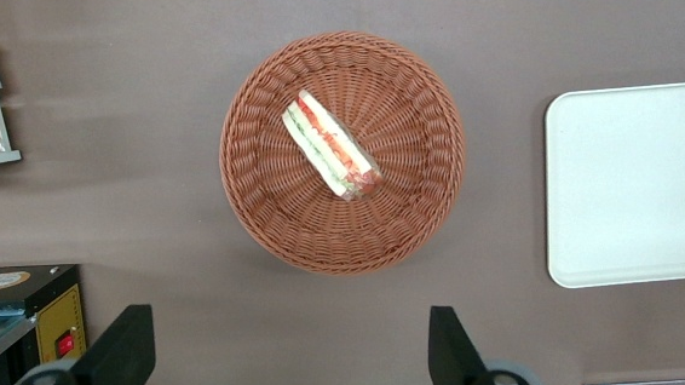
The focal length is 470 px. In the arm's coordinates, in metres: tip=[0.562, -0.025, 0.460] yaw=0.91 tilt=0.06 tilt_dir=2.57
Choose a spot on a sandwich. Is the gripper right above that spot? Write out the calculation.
Sandwich: at (329, 144)
Going straight down, the gripper lands at: (320, 165)
Offset right in the picture ≈ 0.011 m
Offset up in the picture ≈ 0.034 m
Picture right, in the arm's axes = (cos(yaw), sin(yaw)) = (cos(0.91), sin(0.91)) = (0.614, 0.790)
Picture up, in the arm's axes = (-sin(yaw), cos(yaw)) = (-0.790, 0.614)
Move = offset right × picture right + offset up × picture up = 0.011 × (0.614, 0.790) + 0.034 × (-0.790, 0.614) = (-0.020, 0.030) m
Target = tip + move = (0.562, -0.025) + (-0.020, 0.030) = (0.542, 0.005) m
Distance to move = √((-0.020)² + 0.030²) = 0.036 m
Lined up (within 0.02 m)? 0.036 ≥ 0.02, so no
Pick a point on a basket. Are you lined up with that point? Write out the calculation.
Basket: at (257, 217)
Going straight down, the gripper lands at: (320, 165)
Offset right in the picture ≈ -0.080 m
Offset up in the picture ≈ -0.060 m
Picture right, in the arm's axes = (cos(yaw), sin(yaw)) = (cos(0.91), sin(0.91)) = (0.614, 0.790)
Picture up, in the arm's axes = (-sin(yaw), cos(yaw)) = (-0.790, 0.614)
Move = offset right × picture right + offset up × picture up = -0.080 × (0.614, 0.790) + (-0.060) × (-0.790, 0.614) = (-0.002, -0.100) m
Target = tip + move = (0.562, -0.025) + (-0.002, -0.100) = (0.560, -0.125) m
Distance to move = √((-0.002)² + (-0.100)²) = 0.100 m
Lined up (within 0.02 m)? 0.100 ≥ 0.02, so no
